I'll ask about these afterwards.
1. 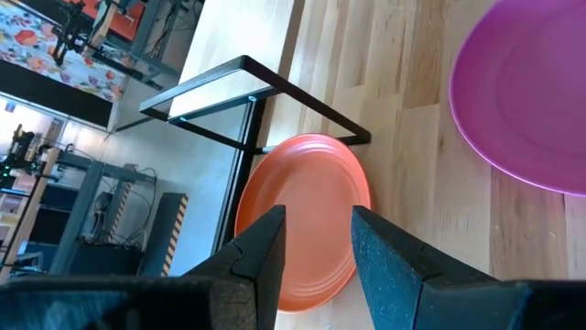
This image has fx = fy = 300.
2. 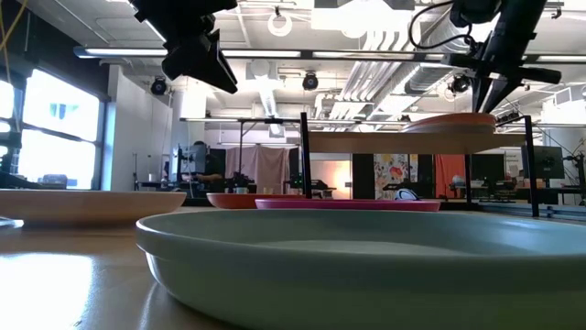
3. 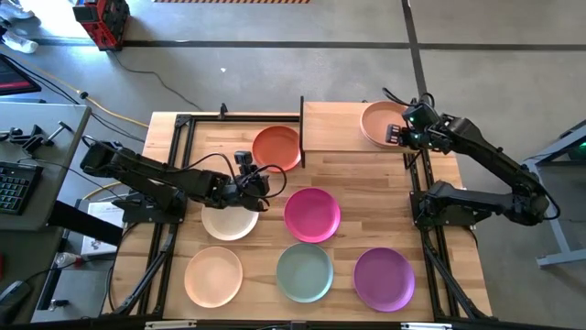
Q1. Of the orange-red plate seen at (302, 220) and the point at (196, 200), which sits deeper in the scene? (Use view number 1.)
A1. The point at (196, 200).

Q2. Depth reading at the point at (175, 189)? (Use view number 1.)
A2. 2.59m.

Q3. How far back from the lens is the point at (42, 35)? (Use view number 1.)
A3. 3.99m.

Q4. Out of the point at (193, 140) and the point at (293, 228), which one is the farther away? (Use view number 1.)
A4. The point at (193, 140).

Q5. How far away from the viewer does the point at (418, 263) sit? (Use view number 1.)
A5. 0.06m.

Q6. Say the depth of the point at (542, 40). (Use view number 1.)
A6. 0.24m.

